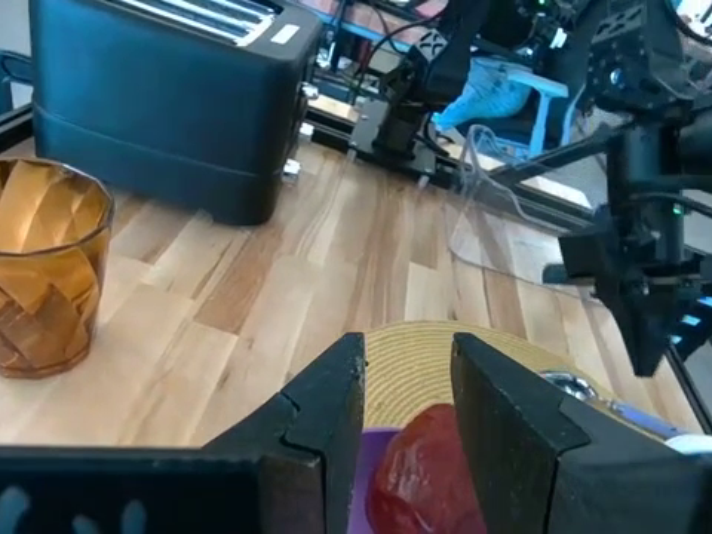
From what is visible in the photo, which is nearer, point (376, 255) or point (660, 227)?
point (660, 227)

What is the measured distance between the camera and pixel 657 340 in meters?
0.39

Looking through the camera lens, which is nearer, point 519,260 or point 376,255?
point 376,255

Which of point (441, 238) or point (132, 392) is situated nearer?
point (132, 392)

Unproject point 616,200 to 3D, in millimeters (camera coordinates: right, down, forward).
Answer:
(218, -55, 393)

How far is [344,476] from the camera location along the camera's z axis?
3.02 inches

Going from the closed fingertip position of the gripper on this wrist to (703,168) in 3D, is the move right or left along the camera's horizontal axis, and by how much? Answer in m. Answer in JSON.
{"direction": "right", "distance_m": 0.250}

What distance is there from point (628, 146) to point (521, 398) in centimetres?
38.5

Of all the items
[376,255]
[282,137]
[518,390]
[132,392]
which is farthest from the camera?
[376,255]

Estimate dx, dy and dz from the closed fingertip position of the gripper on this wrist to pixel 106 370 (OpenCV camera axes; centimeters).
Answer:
(-18.5, 5.1, 22.3)

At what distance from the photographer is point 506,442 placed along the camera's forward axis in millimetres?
74

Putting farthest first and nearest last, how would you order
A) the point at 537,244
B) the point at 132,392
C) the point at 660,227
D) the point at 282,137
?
the point at 537,244 → the point at 282,137 → the point at 660,227 → the point at 132,392

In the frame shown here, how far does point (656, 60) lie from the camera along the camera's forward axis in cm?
37.4

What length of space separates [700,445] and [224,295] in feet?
1.22

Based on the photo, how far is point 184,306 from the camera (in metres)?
0.40

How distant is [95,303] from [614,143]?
412 millimetres

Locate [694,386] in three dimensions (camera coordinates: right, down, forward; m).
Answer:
(0.377, 0.133, 0.516)

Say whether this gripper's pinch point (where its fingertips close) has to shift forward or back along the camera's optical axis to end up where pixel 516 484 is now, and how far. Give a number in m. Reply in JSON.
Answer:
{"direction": "back", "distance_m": 0.039}

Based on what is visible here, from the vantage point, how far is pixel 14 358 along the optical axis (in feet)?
0.97

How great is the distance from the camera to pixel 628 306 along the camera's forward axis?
15.39 inches

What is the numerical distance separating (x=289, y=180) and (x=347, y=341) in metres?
0.45

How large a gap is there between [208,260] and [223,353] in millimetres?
109

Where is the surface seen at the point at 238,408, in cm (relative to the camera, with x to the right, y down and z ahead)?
(-8.2, 9.9, 33.8)

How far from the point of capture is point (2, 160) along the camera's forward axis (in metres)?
0.29

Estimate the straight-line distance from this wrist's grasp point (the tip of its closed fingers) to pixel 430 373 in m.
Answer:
0.32

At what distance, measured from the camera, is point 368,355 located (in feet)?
1.34

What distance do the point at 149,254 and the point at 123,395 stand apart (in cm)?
14.7
